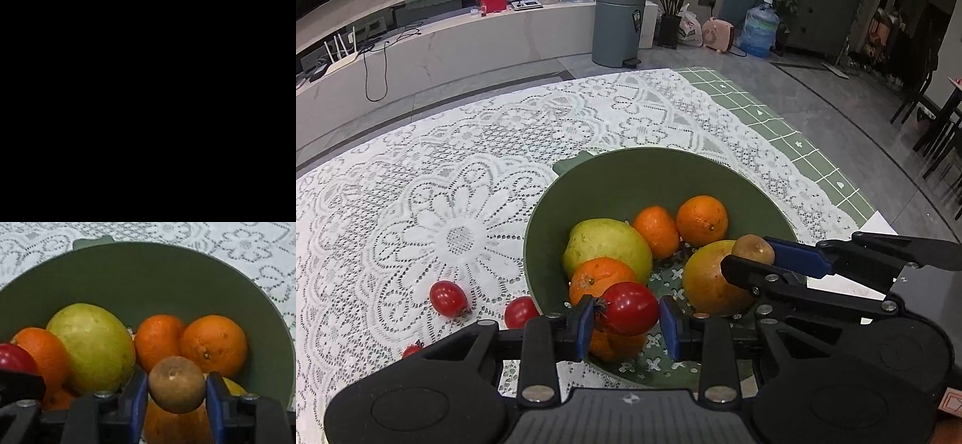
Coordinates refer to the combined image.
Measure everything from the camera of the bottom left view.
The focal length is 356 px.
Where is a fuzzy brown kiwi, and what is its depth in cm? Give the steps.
Pixel: (176, 383)
Opposite edges: (156, 364), (198, 406)
Apparent size = sqrt((198 - 156)^2 + (406 - 364)^2) = 59 px
True size ≈ 2.5 cm
Distance from the camera = focal length * true size / apparent size = 356 * 2.5 / 59 = 15.1 cm
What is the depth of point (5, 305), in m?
0.23
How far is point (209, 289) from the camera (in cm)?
25.5
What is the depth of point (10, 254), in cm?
39.5
